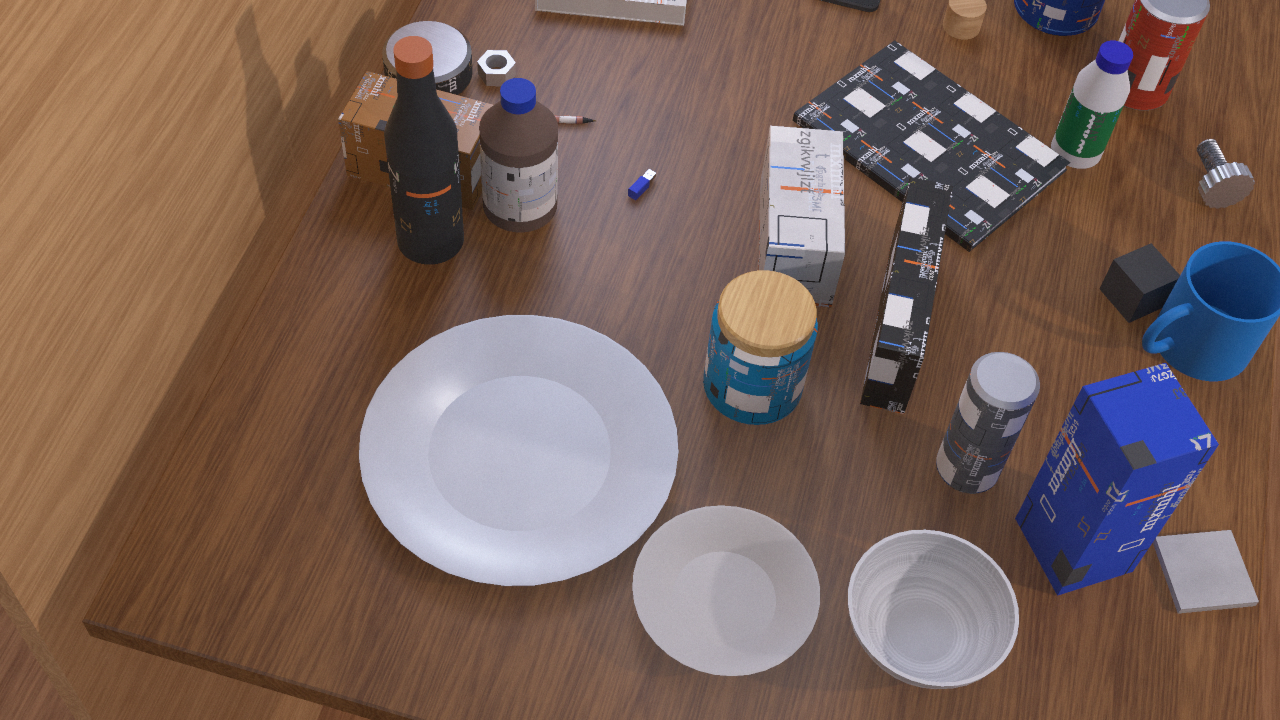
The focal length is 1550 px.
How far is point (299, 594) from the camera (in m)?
1.19
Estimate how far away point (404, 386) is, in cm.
128.2
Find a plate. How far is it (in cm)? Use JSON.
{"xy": [518, 450], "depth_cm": 126.4}
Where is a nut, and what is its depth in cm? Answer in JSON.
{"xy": [493, 62], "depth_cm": 151.3}
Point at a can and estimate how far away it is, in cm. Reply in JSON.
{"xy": [987, 422], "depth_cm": 117.9}
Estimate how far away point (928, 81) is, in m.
1.52
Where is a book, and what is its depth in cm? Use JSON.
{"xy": [934, 140], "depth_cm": 147.7}
